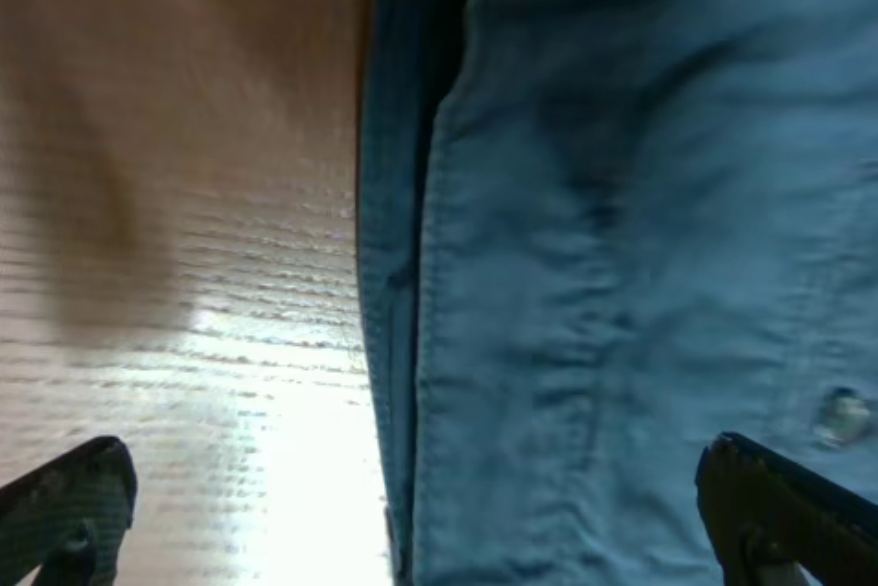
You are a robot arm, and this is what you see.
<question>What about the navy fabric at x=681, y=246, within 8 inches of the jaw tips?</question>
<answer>Yes.</answer>
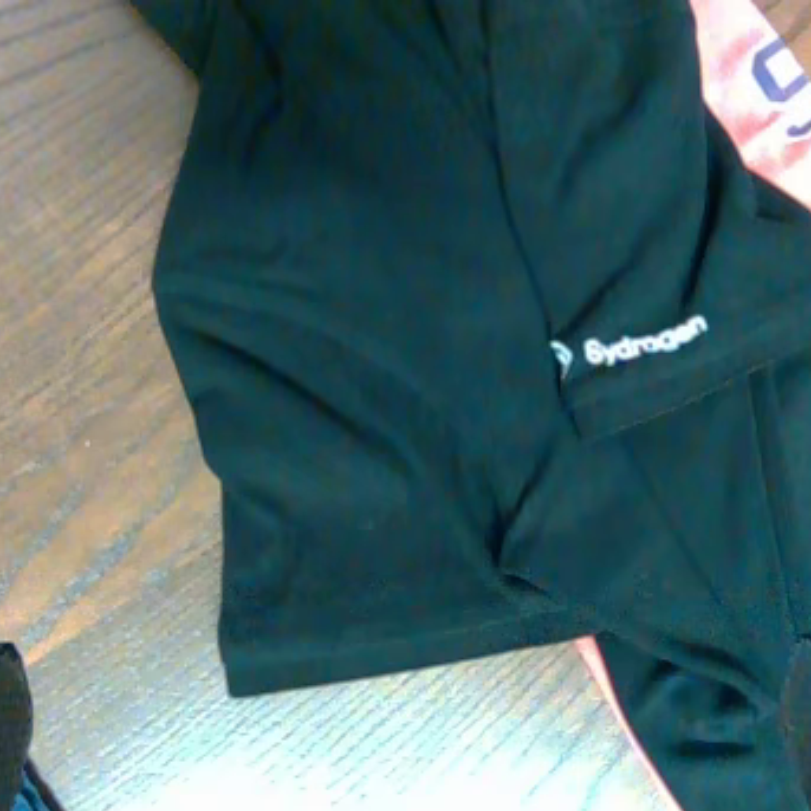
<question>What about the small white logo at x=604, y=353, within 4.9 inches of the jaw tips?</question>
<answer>No.</answer>
